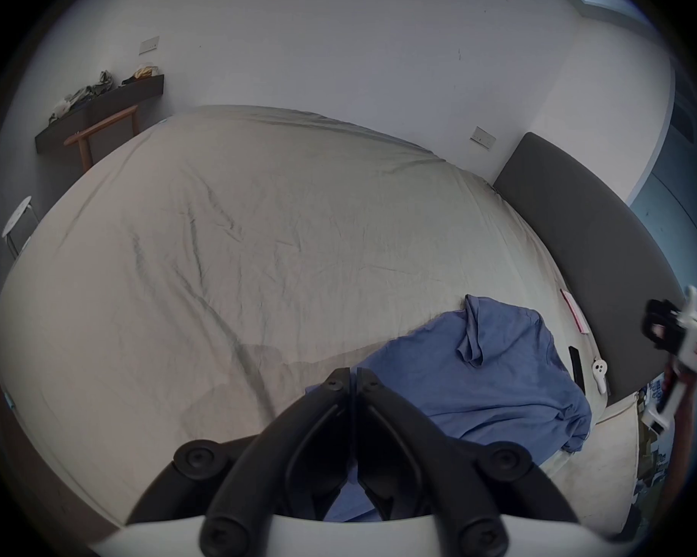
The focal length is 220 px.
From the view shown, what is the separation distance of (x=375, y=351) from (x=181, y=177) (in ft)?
1.740

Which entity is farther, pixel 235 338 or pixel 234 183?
pixel 234 183

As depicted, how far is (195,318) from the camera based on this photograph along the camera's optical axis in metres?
0.216

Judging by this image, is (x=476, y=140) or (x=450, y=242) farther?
(x=476, y=140)

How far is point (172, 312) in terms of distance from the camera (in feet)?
0.684

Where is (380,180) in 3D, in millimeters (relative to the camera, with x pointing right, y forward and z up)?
(92, 576, 284)

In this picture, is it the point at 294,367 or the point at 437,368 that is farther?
the point at 437,368

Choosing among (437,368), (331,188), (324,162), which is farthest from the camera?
(324,162)

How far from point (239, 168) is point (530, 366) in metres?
0.765

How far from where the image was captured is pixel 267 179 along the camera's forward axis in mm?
425

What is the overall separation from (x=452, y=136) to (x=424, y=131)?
7.03 inches

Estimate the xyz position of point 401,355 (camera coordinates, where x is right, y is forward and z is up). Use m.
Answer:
(0.068, 0.264, -0.100)

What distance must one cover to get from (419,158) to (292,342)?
993 mm

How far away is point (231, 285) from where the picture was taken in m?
0.256

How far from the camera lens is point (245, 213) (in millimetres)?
342

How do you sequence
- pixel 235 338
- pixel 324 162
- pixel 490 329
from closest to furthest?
pixel 235 338 < pixel 490 329 < pixel 324 162

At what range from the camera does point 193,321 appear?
21.3 cm

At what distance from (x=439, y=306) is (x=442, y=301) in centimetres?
1.5

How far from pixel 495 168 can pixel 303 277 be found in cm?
152.9

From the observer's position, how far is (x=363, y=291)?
0.312 meters

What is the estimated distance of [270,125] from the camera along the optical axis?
67.1cm

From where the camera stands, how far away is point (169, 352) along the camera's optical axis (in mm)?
182

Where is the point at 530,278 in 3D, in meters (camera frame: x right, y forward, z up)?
(0.578, 0.528, -0.002)
